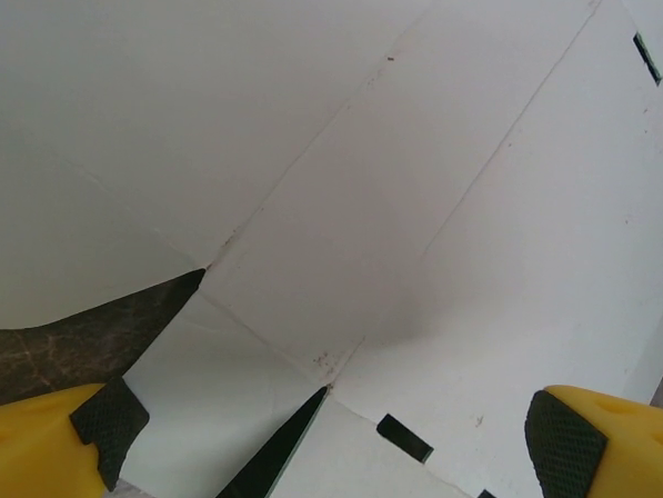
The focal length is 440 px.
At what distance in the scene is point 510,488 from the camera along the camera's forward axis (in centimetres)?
15.7

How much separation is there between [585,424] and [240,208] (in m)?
0.080

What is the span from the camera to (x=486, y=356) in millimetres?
145

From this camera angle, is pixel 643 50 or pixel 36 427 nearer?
pixel 36 427

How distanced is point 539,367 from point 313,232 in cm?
10.4

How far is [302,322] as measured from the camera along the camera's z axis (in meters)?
0.111

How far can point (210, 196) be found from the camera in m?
0.098

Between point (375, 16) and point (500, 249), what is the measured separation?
0.263ft

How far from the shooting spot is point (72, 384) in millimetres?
90

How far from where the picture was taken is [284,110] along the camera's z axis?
104 mm

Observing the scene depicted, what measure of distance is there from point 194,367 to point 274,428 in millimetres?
26

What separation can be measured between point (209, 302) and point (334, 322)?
1.32 inches

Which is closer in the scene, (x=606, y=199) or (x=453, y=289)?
(x=453, y=289)

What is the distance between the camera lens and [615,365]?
183mm

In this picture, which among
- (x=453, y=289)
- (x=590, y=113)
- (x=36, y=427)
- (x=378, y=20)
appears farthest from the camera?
(x=590, y=113)

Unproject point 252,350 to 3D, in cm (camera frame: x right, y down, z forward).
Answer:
(-1.9, 2.4, 10.5)

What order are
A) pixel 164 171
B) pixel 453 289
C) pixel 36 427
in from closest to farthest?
pixel 36 427 → pixel 164 171 → pixel 453 289

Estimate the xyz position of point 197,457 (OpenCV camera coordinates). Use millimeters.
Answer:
(-31, 48, 101)

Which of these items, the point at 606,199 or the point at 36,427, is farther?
the point at 606,199

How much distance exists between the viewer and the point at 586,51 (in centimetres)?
15.3

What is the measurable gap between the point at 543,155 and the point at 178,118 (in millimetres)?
119

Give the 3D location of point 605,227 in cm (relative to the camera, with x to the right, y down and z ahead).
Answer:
(10.5, -0.8, 16.9)

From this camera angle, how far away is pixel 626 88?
16.7cm
